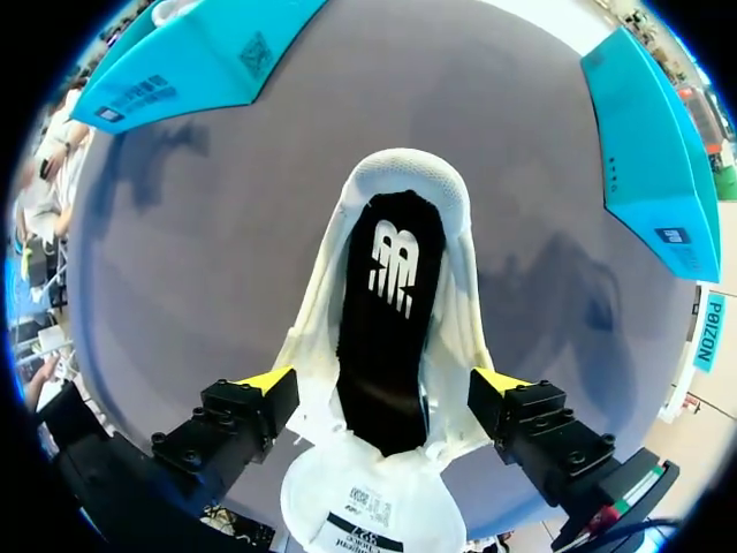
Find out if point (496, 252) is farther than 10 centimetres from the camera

Yes.

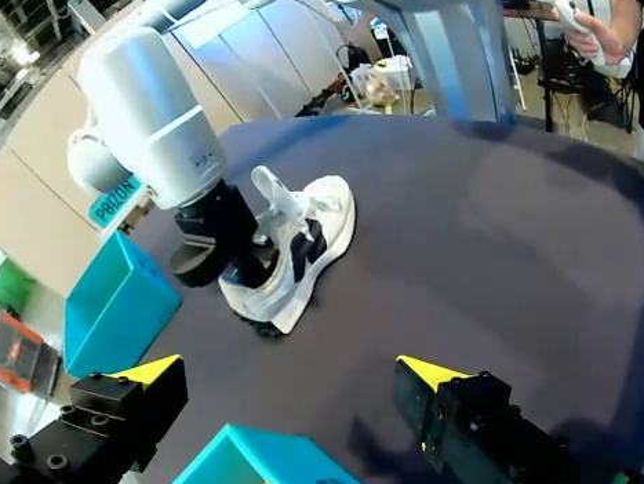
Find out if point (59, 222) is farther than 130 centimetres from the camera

Yes.

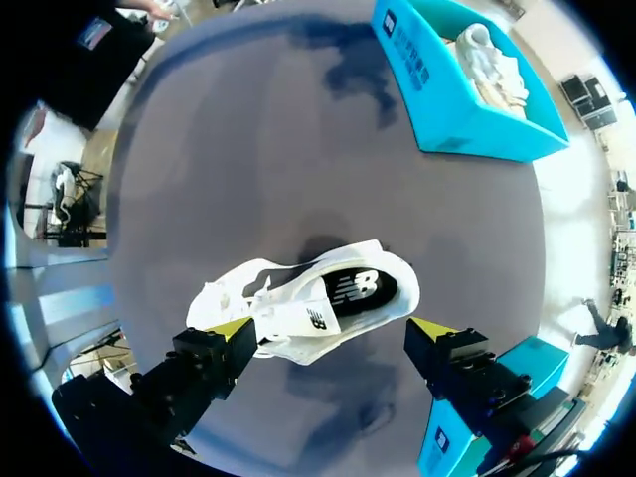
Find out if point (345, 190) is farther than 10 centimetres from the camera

Yes.

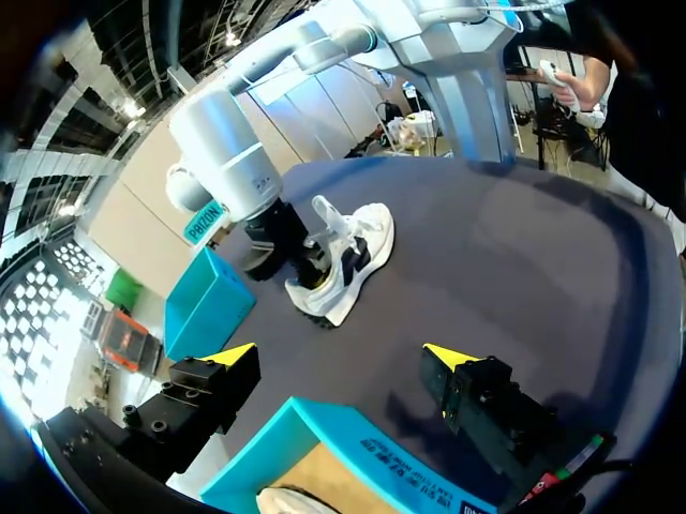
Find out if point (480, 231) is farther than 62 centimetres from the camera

No.

